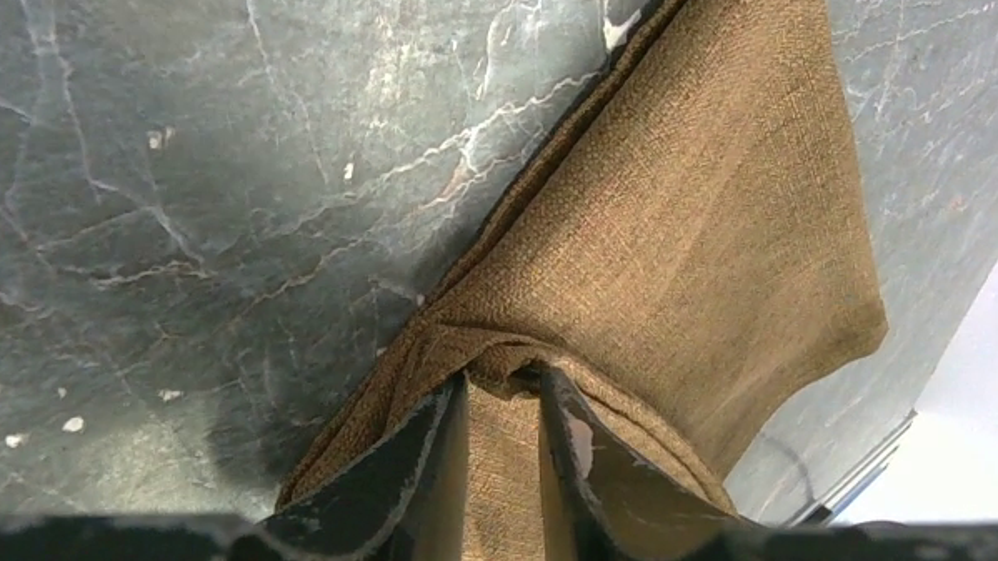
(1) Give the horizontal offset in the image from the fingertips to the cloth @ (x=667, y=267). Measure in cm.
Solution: Right 4.4 cm.
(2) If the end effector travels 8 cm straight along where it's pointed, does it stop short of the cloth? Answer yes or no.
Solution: No.
